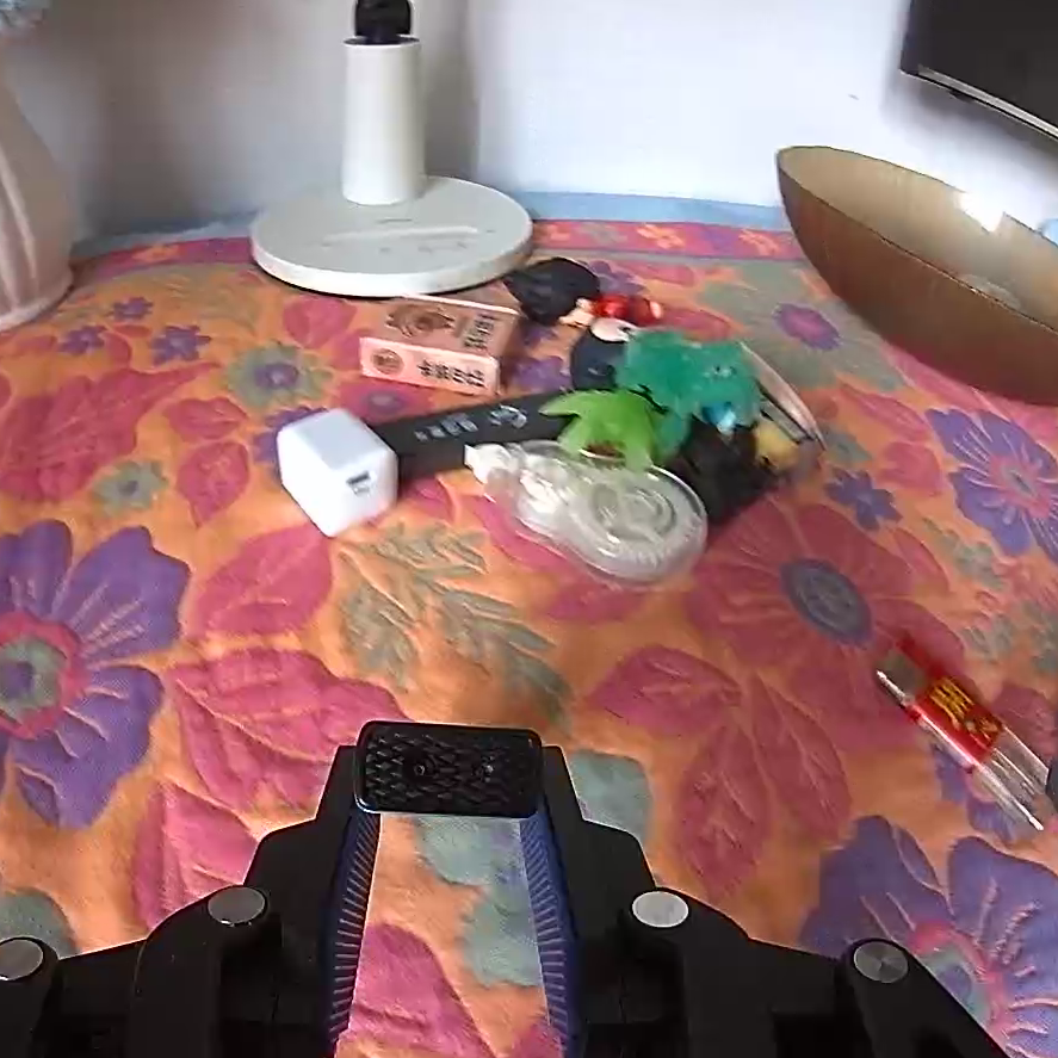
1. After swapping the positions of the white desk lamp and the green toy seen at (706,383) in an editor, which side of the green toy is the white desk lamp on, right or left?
right
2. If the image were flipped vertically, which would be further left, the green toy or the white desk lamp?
the white desk lamp
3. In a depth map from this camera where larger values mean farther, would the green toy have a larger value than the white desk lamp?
no
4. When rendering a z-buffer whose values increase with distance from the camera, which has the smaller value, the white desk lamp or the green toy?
the green toy
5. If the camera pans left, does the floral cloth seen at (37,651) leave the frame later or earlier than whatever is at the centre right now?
later
